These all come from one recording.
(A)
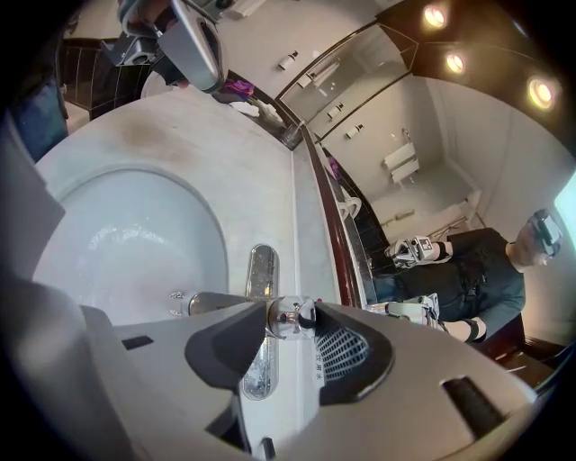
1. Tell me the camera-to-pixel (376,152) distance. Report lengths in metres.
approx. 1.087m
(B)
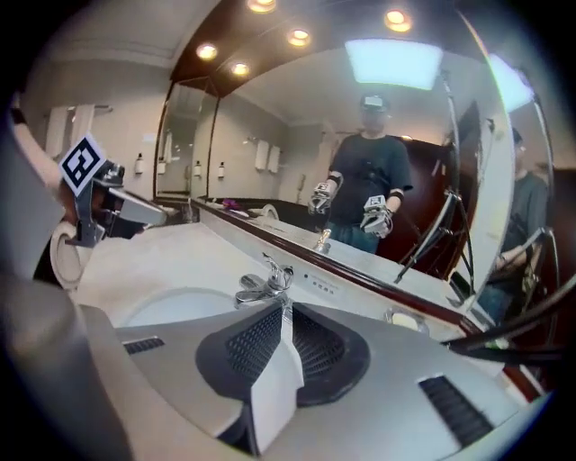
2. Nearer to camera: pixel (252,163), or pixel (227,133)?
pixel (227,133)
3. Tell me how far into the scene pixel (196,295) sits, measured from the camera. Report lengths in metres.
approx. 0.289m
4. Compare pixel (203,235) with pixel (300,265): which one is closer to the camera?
pixel (300,265)
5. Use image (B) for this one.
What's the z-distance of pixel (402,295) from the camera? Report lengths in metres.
approx. 0.231m
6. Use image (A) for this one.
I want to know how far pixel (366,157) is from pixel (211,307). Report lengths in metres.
approx. 1.577m
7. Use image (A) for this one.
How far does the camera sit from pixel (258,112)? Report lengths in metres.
approx. 0.609m
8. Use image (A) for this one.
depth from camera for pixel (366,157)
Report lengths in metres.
approx. 1.148m
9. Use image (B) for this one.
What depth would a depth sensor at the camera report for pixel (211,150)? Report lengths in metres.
approx. 1.128m
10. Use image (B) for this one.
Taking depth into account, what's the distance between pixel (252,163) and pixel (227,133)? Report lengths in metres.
approx. 0.447m
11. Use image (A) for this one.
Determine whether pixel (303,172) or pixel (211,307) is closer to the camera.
pixel (211,307)
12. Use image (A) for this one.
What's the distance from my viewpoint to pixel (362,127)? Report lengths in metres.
approx. 0.929m
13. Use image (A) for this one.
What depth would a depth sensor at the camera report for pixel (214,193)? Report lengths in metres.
approx. 0.250m
